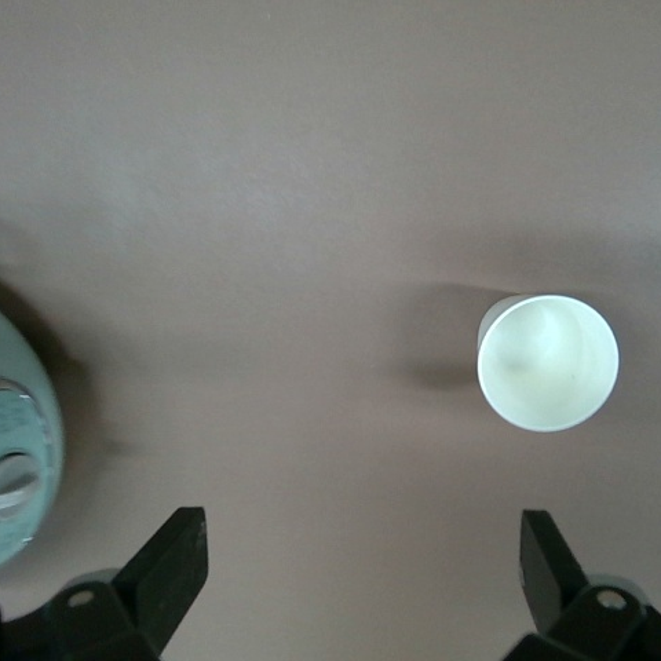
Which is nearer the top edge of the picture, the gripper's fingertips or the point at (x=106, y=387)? The point at (x=106, y=387).
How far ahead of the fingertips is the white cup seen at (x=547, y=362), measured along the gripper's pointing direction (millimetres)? 210 mm.
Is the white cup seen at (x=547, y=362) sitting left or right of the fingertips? Right.
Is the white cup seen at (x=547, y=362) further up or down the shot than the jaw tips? Up.
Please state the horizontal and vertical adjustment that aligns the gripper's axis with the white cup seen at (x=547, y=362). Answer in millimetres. Right: 114 mm, then up: 26 mm.
